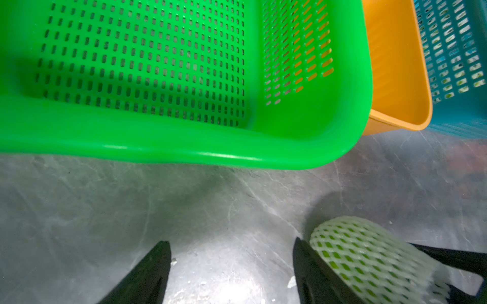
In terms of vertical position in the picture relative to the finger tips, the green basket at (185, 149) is further up.
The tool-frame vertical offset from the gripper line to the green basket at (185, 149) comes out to 6 cm up.
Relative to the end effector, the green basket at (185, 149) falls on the left.
